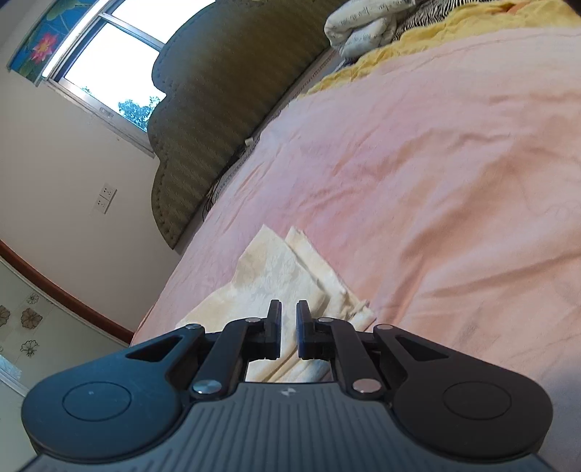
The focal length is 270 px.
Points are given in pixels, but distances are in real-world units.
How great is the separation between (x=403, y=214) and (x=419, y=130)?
86mm

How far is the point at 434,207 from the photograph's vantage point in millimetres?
152

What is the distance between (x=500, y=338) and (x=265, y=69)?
1619mm

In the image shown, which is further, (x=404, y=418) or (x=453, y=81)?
(x=453, y=81)

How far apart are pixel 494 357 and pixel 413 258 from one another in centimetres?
7.8

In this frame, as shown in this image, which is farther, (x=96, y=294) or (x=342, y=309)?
(x=96, y=294)

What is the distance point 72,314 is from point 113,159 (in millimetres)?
1073

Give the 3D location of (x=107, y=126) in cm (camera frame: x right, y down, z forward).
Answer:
(-108.5, -69.0, 118.1)

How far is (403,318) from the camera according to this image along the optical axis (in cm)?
13.3

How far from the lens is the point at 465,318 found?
0.338ft

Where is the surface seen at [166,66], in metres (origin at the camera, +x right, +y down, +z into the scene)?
(-0.705, -0.992, 1.128)

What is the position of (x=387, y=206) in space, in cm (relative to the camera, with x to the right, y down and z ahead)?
(6.9, -2.9, 19.1)

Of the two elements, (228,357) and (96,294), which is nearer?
(228,357)

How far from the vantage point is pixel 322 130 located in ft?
1.26

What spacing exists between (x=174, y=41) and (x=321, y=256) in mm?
1600

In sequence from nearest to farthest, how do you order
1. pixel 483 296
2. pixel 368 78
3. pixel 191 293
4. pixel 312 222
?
1. pixel 483 296
2. pixel 312 222
3. pixel 368 78
4. pixel 191 293

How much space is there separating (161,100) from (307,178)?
1.34 metres

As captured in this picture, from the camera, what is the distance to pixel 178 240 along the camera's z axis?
4.843 ft

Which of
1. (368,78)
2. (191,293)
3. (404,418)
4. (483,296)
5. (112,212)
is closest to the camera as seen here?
(404,418)

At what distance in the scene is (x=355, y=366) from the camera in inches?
2.50

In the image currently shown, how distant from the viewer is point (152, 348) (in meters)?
0.07

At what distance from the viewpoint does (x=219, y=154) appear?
1.38 m

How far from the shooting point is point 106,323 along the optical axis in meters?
1.46
